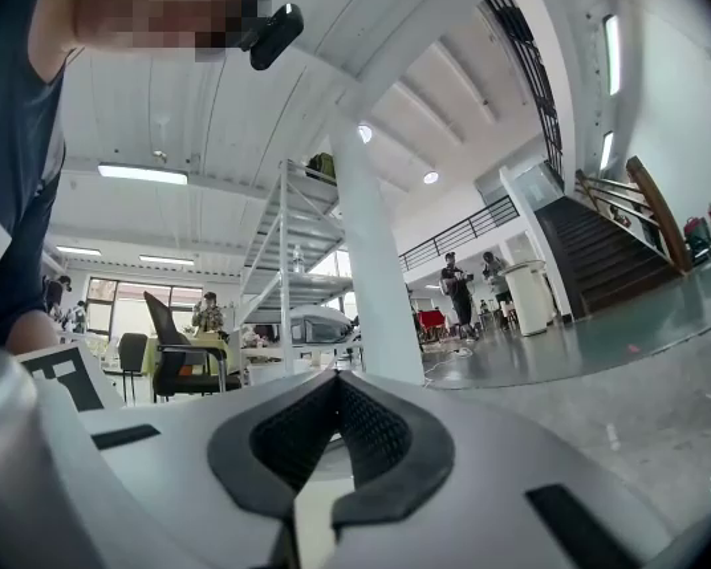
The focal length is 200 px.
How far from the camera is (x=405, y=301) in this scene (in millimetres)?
1174

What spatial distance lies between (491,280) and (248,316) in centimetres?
408.7

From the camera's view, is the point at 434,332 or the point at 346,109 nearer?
the point at 346,109

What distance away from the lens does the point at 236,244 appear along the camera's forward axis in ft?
12.697

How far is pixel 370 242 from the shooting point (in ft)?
4.021

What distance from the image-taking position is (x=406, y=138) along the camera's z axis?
5.002 m

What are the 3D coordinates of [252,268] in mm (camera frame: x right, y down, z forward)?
(-1014, -152, 1837)

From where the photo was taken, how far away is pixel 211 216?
9.523 feet

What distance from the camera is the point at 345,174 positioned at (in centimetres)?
142.3

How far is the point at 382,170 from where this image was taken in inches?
239.61

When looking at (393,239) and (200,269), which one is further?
(200,269)

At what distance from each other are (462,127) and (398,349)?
287.94 inches

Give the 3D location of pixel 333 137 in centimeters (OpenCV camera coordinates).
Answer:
(-19.3, -139.5, 162.8)

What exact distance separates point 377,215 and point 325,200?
705mm

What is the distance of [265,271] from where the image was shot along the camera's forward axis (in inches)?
78.13

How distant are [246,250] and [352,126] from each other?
3551 mm

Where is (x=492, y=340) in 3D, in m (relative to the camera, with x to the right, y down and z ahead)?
(1.776, 0.730, 2.309)

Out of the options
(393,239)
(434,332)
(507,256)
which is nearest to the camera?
(393,239)

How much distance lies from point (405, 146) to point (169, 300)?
8.156 m

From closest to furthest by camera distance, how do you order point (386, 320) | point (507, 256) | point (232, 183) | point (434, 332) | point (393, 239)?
point (386, 320)
point (393, 239)
point (232, 183)
point (434, 332)
point (507, 256)

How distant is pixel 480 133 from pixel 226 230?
8.014m

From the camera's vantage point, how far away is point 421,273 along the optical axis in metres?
7.254
